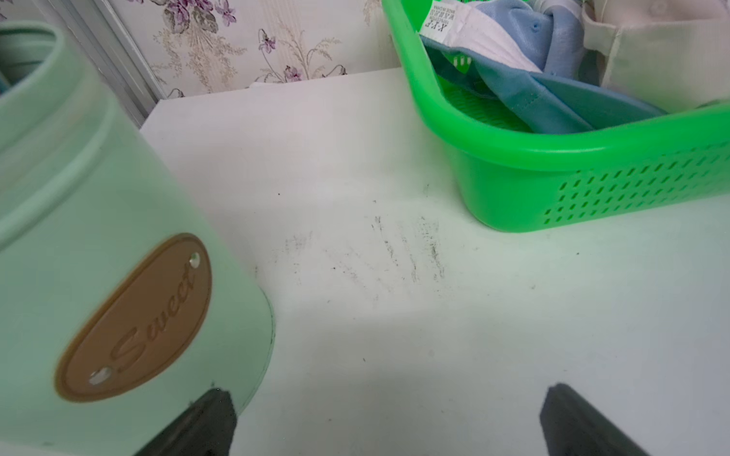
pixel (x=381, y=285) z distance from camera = 21.1 cm
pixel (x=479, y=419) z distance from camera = 15.8 cm
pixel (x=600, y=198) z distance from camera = 17.6 cm
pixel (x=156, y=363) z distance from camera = 12.5 cm
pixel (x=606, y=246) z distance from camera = 19.7 cm
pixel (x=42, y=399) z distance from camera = 10.6 cm
